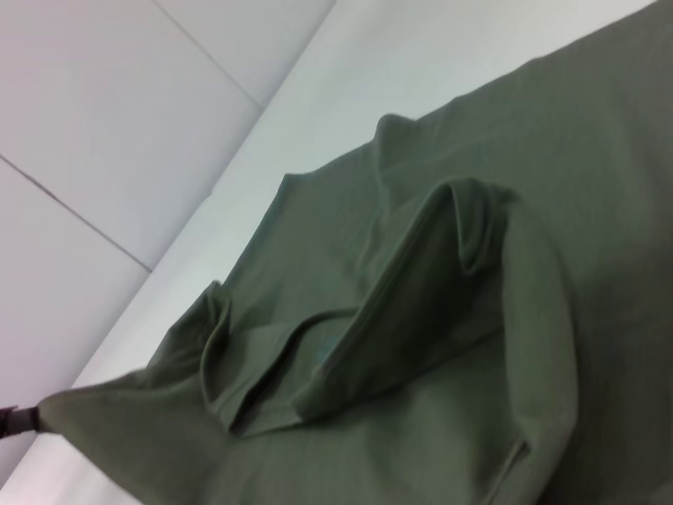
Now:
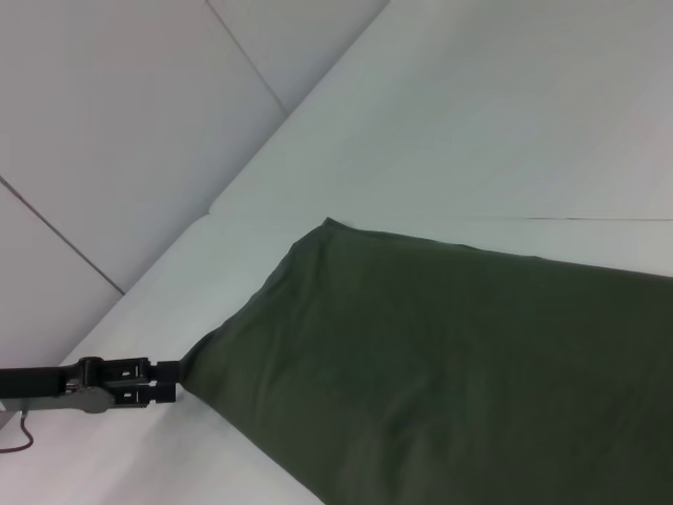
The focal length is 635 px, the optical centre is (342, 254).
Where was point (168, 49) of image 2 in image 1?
[155, 66]
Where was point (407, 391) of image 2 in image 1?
[384, 186]
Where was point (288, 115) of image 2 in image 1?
[264, 111]
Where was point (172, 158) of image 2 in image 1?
[173, 154]
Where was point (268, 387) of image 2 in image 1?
[283, 241]
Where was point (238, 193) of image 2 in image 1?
[233, 170]
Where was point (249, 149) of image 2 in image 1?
[237, 142]
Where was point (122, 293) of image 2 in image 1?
[150, 271]
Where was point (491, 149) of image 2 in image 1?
[422, 46]
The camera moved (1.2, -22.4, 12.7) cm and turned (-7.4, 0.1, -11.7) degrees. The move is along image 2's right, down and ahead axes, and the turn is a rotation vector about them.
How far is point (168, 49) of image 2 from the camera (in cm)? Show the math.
Match in image 1: (155, 66)
Lens distortion: small
Corrected for the turn = (155, 66) rotated by (7.4, -0.1, 11.7) degrees = (197, -64)
Parallax in y = -64 - 49 = -113 px
Pixels from centre = -64 - 254 = -318 px
Depth = (focal length * move down - pixels from centre * move ahead) / parallax = (635 * (-22.4) - (-318) * 12.7) / (-113) = (-14224 - (-4038.6)) / (-113) = -10185.4 / (-113) = 90.1 cm
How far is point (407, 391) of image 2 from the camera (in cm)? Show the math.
Match in image 1: (384, 186)
Lens distortion: small
Corrected for the turn = (384, 186) rotated by (7.4, -0.1, 11.7) degrees = (405, 112)
Parallax in y = 112 - 391 = -279 px
Pixels from centre = 112 - 254 = -142 px
Depth = (focal length * move down - pixels from centre * move ahead) / parallax = (635 * (-22.4) - (-142) * 12.7) / (-279) = (-14224 - (-1803.4)) / (-279) = -12420.6 / (-279) = 44.5 cm
